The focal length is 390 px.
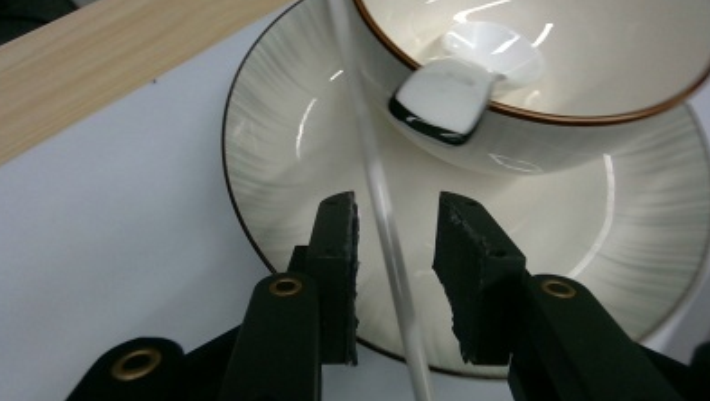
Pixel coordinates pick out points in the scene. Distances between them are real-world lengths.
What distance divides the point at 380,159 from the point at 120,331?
0.387 ft

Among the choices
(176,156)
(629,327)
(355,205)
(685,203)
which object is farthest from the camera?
(176,156)

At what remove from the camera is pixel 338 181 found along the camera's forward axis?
0.161 m

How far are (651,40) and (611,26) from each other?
0.016 m

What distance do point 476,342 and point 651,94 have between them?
0.318 feet

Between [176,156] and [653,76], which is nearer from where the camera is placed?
[653,76]

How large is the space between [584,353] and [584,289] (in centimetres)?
1.8

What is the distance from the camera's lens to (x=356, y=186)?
0.161 meters

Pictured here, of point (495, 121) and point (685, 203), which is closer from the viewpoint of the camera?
point (495, 121)

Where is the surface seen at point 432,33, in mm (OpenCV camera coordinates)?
(31, -66, 153)

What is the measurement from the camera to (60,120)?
200 millimetres

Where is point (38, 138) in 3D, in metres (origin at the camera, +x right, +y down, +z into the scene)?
(-0.155, -0.031, 0.195)

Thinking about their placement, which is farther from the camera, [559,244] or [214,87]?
[214,87]

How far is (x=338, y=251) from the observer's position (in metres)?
0.073

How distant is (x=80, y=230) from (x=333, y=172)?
10.3 cm

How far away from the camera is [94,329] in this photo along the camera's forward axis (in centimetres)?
14.3

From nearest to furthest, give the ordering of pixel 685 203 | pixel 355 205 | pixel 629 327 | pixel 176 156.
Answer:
pixel 355 205 < pixel 629 327 < pixel 685 203 < pixel 176 156

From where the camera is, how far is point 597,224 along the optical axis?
0.502 ft

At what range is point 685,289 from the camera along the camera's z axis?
0.120 meters

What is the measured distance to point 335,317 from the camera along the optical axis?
7.2 centimetres

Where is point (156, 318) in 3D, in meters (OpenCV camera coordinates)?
(-0.073, 0.043, 0.145)

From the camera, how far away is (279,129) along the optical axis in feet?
0.525

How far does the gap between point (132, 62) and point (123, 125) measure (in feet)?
0.204
